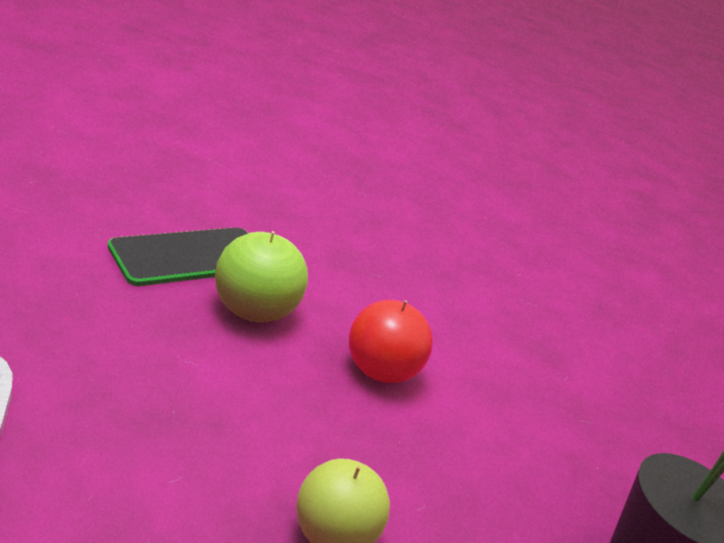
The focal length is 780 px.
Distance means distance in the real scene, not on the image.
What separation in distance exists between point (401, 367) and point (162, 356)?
0.192 meters

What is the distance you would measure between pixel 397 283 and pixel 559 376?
0.610 ft

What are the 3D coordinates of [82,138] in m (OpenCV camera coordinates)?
(-0.313, -0.149, 0.872)

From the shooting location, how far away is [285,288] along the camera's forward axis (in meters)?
0.652

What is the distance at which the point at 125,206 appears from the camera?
2.570ft

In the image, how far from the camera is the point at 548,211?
106.5 cm

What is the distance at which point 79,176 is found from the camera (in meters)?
0.807

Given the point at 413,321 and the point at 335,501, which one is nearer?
the point at 335,501

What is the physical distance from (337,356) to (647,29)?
212.5cm

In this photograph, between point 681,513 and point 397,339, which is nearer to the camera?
point 681,513

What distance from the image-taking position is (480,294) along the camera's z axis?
2.738ft

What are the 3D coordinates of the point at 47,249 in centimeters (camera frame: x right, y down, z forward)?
(-28.0, -2.0, 69.2)

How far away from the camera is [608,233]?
41.68 inches

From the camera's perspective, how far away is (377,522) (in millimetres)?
491

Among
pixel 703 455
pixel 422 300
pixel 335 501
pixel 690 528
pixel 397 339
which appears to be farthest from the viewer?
pixel 422 300

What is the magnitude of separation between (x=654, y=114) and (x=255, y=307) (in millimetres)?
1252

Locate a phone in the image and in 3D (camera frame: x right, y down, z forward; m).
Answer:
(171, 255), at (-0.177, -0.015, 0.722)

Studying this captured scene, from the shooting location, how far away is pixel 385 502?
499 millimetres
